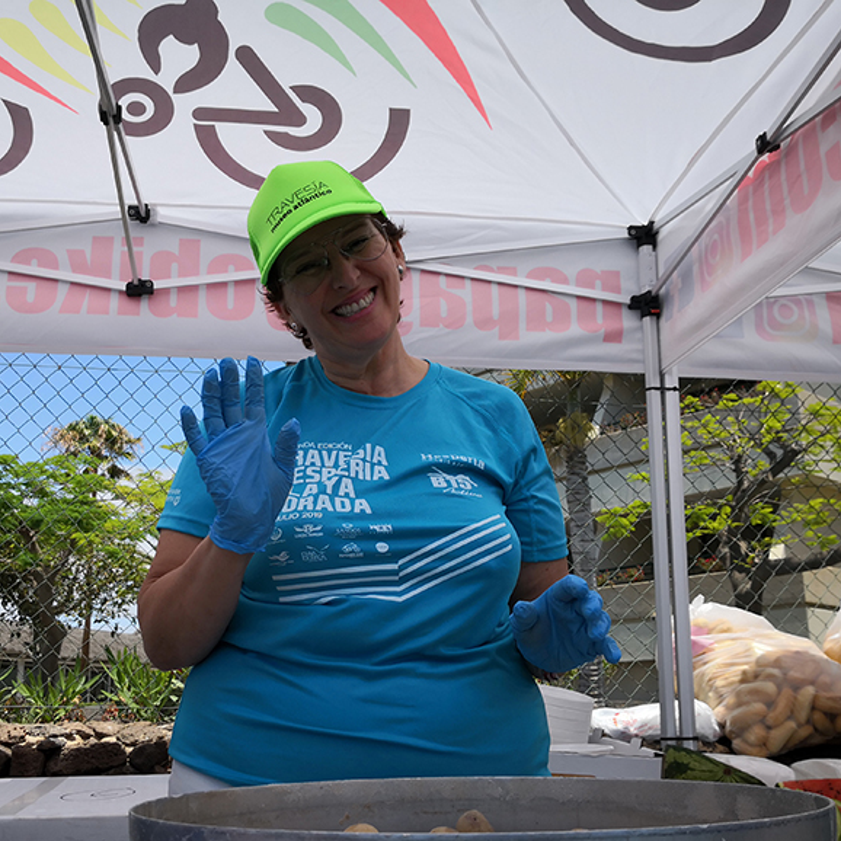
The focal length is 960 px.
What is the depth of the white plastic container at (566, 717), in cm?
352.1
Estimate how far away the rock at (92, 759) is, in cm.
390.6
